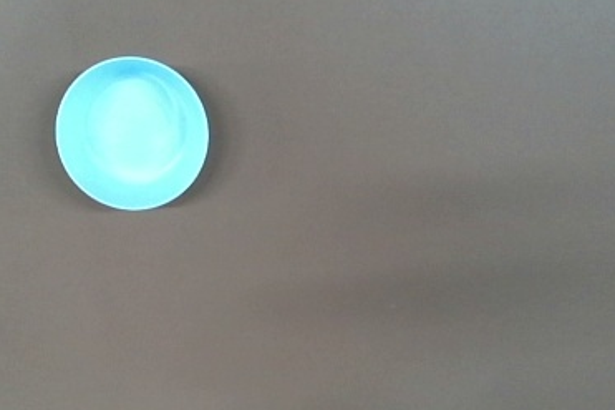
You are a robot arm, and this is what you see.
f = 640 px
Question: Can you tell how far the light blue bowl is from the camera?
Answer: 0.541 m

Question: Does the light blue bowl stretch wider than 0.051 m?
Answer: yes

